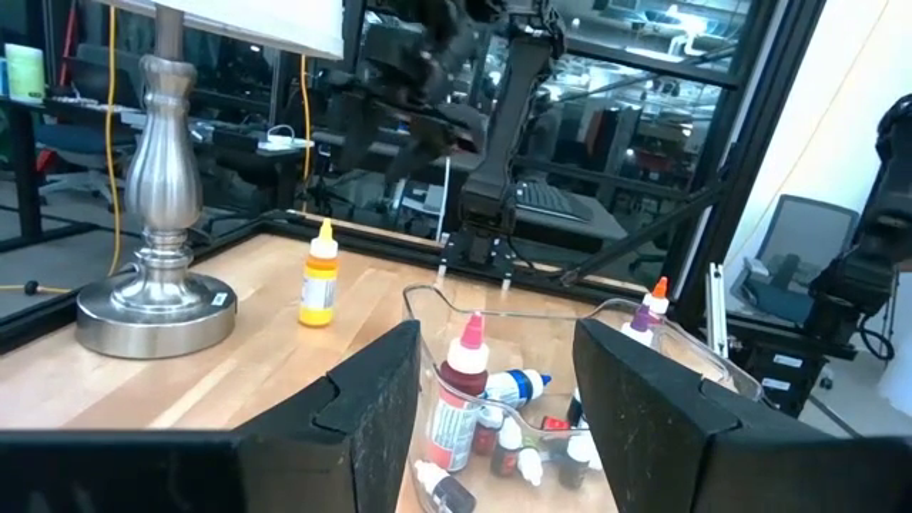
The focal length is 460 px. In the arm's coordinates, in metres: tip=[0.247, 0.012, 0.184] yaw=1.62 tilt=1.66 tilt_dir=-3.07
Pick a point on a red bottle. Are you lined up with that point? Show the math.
Red bottle: at (463, 369)
Where the gripper would land, going straight down: below the picture
Gap right in the picture ≈ 0.013 m
Gap up in the picture ≈ 0.172 m
Picture right, in the arm's axes = (cos(yaw), sin(yaw)) = (cos(1.62), sin(1.62)) = (-0.049, 0.999)
Picture up, in the arm's axes = (-sin(yaw), cos(yaw)) = (-0.999, -0.049)
Move = gap right · picture right + gap up · picture up = 0.013 · (-0.049, 0.999) + 0.172 · (-0.999, -0.049) = (-0.172, 0.005) m
New position = tip + move = (0.247, 0.012) + (-0.172, 0.005) = (0.075, 0.017) m
Length of the move = √((-0.172)² + 0.005²) = 0.172 m
Lined up (within 0.02 m)? 0.172 ≥ 0.02, so no
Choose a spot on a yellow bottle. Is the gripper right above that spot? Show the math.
Yellow bottle: at (321, 265)
Where the gripper would land, going straight down: below the picture
Gap right in the picture ≈ -0.134 m
Gap up in the picture ≈ 0.364 m
Picture right, in the arm's axes = (cos(yaw), sin(yaw)) = (cos(1.62), sin(1.62)) = (-0.049, 0.999)
Picture up, in the arm's axes = (-sin(yaw), cos(yaw)) = (-0.999, -0.049)
Move = gap right · picture right + gap up · picture up = -0.134 · (-0.049, 0.999) + 0.364 · (-0.999, -0.049) = (-0.357, -0.152) m
New position = tip + move = (0.247, 0.012) + (-0.357, -0.152) = (-0.110, -0.140) m
Length of the move = √((-0.357)² + (-0.152)²) = 0.388 m
Lined up (within 0.02 m)? 0.388 ≥ 0.02, so no
